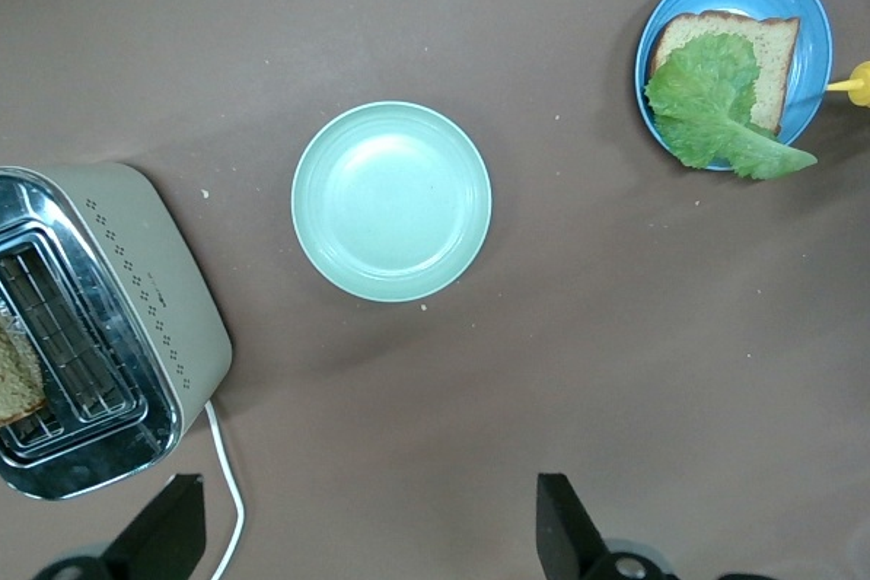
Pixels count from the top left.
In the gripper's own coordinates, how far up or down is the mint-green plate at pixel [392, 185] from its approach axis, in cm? It's 11cm up in the gripper's frame.
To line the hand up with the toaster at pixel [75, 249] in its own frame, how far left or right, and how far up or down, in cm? Shift 23cm left and 6cm up.
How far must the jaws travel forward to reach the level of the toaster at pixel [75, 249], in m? 0.24m in the pointing direction.
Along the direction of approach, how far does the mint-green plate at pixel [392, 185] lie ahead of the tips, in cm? Looks like 42cm.
